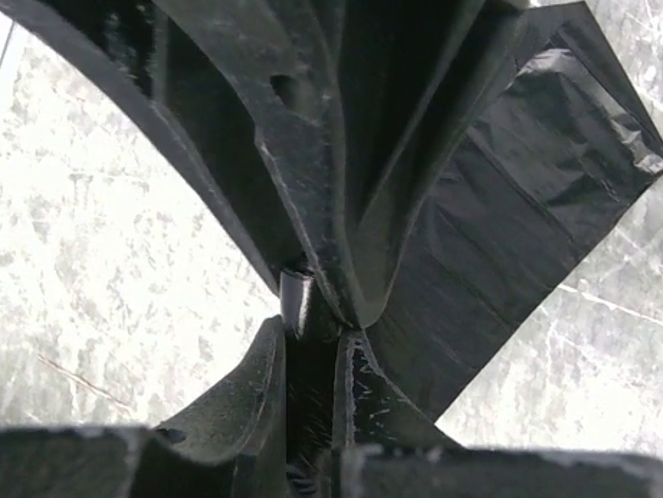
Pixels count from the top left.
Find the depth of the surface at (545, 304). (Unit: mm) Around 385 mm
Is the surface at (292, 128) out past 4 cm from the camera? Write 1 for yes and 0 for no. 1
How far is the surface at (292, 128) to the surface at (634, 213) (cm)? Around 35.6 cm
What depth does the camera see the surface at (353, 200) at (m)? Around 0.110 m
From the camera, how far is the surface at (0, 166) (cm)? Around 52.0 cm
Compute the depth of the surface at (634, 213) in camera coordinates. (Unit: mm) Around 371 mm
